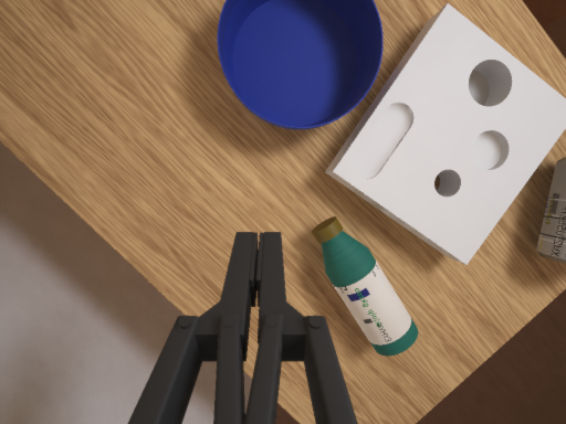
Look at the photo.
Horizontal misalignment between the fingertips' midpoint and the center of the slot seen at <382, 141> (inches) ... 5.4 inches
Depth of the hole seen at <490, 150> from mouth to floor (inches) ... 0.4 inches
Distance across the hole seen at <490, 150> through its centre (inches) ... 1.6 inches
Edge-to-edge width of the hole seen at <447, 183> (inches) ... 1.1 inches
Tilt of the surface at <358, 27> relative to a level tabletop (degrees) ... 77 degrees
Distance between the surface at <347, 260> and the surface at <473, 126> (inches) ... 7.2 inches
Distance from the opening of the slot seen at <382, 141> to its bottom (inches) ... 0.2 inches
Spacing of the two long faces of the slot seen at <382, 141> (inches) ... 1.2 inches
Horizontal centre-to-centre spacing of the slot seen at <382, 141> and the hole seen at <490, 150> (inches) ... 4.4 inches
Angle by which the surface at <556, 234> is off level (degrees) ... 83 degrees
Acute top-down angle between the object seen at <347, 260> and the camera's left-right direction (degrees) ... 57 degrees
